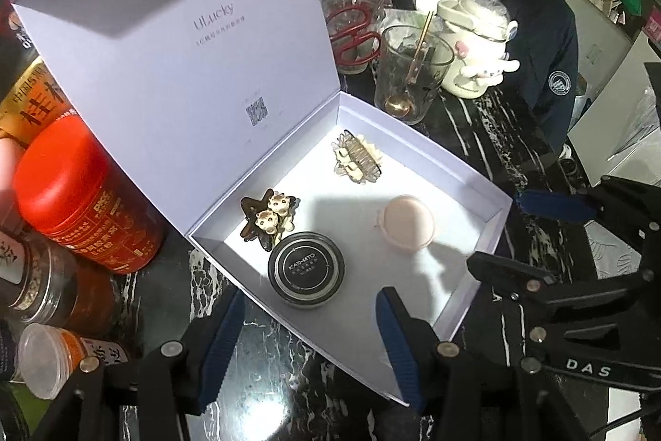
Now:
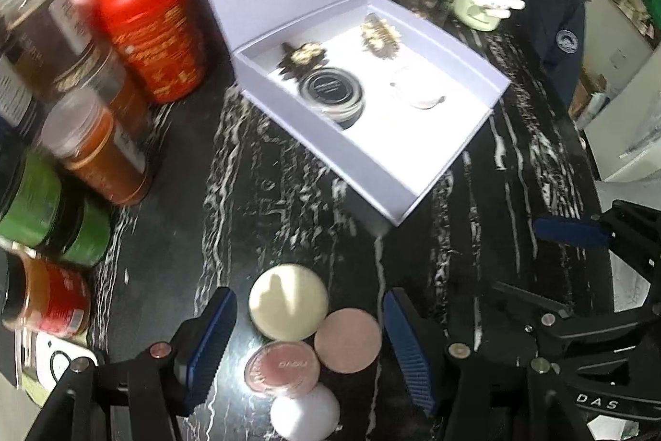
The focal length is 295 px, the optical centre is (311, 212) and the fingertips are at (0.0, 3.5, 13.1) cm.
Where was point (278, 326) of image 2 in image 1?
out of view
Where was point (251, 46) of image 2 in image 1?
[201, 225]
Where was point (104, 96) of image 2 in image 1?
[64, 309]
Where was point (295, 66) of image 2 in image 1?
[261, 233]
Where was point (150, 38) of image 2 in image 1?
[88, 236]
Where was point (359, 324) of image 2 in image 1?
out of view
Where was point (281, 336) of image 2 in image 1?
out of view
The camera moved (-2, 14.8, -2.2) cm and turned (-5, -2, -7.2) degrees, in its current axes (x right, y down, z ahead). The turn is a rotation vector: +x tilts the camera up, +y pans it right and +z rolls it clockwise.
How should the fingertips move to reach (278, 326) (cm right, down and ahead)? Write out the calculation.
Same point in image 1: out of view, so can't triangulate
Depth by eye ≈ 18.4 cm
Right of the camera ≈ -2.2 cm
Down from the camera ≈ 7.5 cm
From the fingertips = (right, down, depth) - fingertips = (-2.2, 7.5, 18.4) - (0.0, 3.5, 13.1) = (-2.2, 4.0, 5.3) cm
Between the fingers? no
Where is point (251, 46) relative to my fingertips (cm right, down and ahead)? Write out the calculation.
Same point in image 1: (201, 225)
Lens distortion: too large to triangulate
Depth by eye ≈ 26.7 cm
Right of the camera ≈ -6.2 cm
Down from the camera ≈ -17.1 cm
From the fingertips = (right, down, depth) - fingertips = (-6.2, -17.1, 26.7) - (0.0, 3.5, 13.1) = (-6.2, -20.6, 13.6) cm
Between the fingers? no
